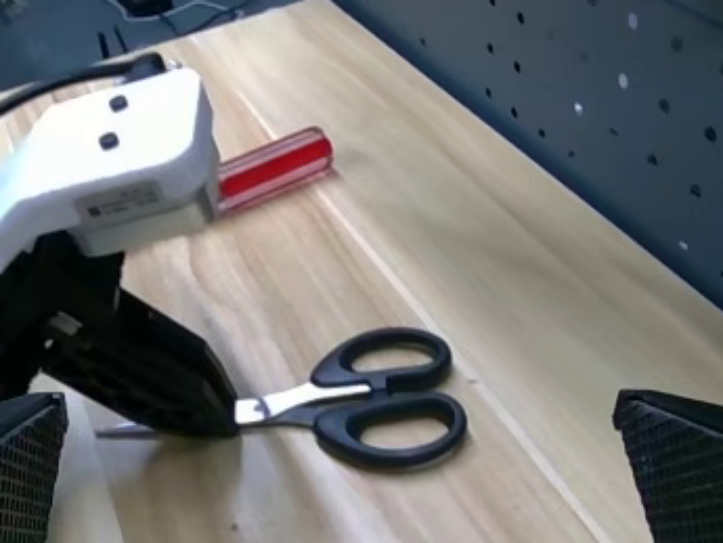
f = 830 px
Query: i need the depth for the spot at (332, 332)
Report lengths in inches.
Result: 13.3
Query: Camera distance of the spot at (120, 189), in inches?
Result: 8.3
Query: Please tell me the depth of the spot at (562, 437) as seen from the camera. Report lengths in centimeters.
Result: 29.0
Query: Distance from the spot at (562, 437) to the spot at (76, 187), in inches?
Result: 7.2
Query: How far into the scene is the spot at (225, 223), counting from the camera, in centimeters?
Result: 40.3
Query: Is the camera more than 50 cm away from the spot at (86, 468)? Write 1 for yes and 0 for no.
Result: 0
